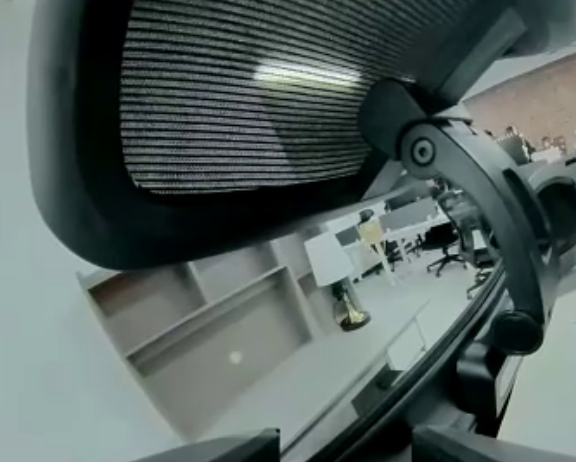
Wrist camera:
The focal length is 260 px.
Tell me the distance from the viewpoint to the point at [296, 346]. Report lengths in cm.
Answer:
The point at [296, 346] sits about 100 centimetres away.
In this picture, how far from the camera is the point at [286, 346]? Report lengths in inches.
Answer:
It's 39 inches away.
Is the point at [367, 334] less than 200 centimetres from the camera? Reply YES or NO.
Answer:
YES
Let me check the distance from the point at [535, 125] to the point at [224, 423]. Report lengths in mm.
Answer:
It's about 5748 millimetres.
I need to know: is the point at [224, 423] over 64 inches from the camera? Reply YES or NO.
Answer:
NO
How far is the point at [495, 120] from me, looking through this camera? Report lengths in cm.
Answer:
392 centimetres, roughly.
